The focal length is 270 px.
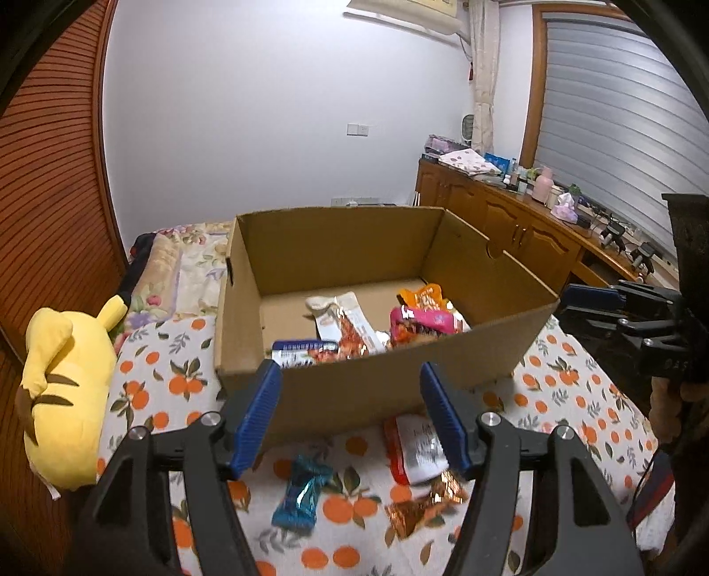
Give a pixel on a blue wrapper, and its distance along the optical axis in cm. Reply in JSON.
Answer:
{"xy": [301, 496], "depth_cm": 16.0}

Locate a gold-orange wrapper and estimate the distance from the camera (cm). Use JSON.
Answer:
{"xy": [426, 503], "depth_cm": 16.6}

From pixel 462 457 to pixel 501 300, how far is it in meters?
0.28

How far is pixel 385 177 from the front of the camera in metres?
2.11

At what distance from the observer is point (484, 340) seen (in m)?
0.19

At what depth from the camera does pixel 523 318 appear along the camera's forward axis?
198 millimetres

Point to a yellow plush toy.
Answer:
(67,395)

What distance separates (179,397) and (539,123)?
2.27 metres

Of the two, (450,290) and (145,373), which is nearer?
(145,373)

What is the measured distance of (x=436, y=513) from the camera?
0.515ft

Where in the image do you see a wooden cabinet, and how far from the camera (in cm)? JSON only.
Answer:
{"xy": [510, 222], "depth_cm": 136.9}

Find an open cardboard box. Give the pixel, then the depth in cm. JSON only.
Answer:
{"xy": [364, 386], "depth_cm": 17.4}

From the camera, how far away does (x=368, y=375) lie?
6.54 inches

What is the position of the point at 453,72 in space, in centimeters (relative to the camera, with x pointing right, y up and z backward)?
(85.7, 188.9, -163.1)

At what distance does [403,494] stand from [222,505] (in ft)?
0.65

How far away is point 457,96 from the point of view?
178.5 cm

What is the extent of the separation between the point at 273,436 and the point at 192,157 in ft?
6.47

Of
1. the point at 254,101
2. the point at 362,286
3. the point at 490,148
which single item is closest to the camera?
the point at 362,286

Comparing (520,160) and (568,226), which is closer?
(568,226)

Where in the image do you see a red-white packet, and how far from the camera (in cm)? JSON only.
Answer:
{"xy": [419, 450], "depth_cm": 20.1}

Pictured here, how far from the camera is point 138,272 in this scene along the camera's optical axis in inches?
26.92

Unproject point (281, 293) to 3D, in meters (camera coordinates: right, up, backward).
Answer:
(-0.101, 0.001, -0.380)

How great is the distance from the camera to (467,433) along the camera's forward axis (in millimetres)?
69
